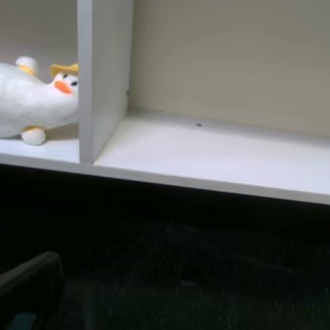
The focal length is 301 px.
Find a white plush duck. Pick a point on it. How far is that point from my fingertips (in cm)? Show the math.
Where the fingertips would meet: at (207, 260), depth ≈ 9.9 cm
White plush duck: at (19, 96), depth ≈ 29.0 cm
Ahead = object depth − fingertip depth = 29.0 − 9.9 = 19.1 cm
Right of the fingertips ≈ -18.2 cm
Down from the fingertips ≈ -10.0 cm
Straight-line distance = √(ahead² + right² + down²) = √(19.1² + (-18.2)² + (-10.0)²) = 28.2 cm
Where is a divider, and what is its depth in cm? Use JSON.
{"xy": [103, 82], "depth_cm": 29.7}
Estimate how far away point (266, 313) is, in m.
0.28
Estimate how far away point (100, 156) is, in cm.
31.6
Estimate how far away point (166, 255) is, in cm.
32.8
